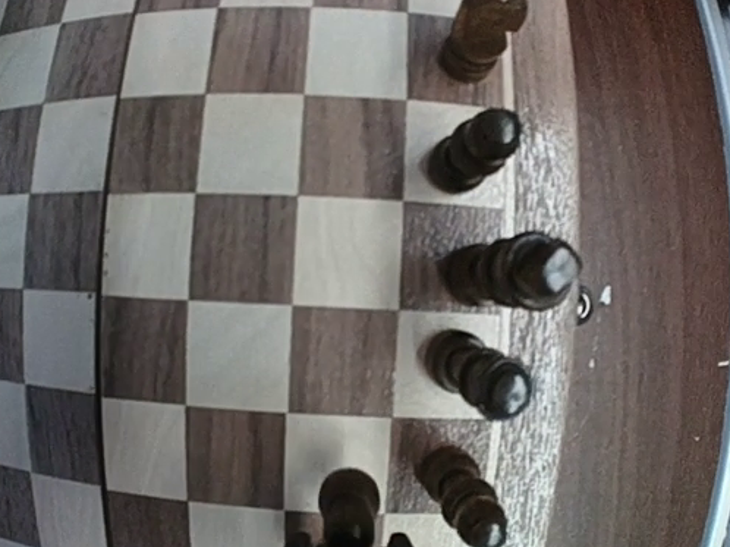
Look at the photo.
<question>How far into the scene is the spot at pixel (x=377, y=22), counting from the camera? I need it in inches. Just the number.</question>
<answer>5.5</answer>
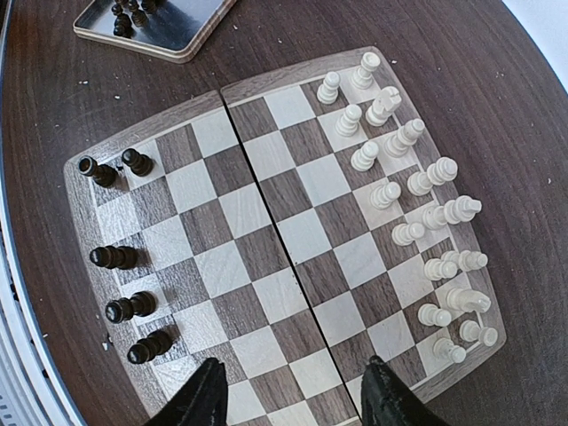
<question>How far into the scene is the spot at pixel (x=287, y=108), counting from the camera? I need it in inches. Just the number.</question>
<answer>8.5</answer>
